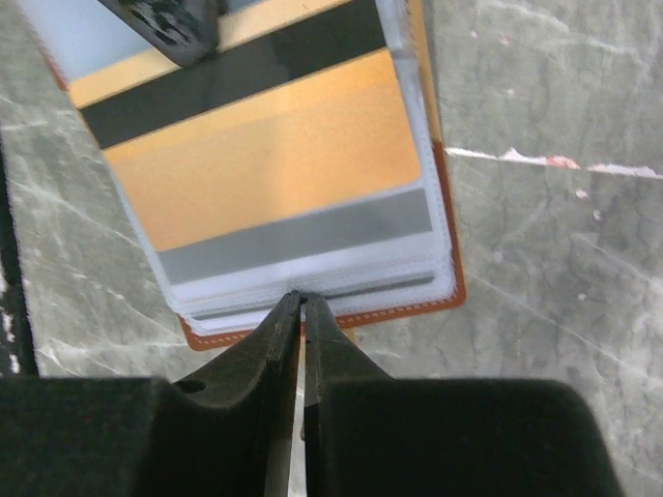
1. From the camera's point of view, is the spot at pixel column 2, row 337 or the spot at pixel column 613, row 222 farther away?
spot at pixel column 2, row 337
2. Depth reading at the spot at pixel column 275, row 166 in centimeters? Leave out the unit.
12.4
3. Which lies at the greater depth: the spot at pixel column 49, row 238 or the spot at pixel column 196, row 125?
spot at pixel column 49, row 238
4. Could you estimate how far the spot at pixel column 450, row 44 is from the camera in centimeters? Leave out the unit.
12.9
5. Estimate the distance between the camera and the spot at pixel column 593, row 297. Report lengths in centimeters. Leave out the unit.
15.4
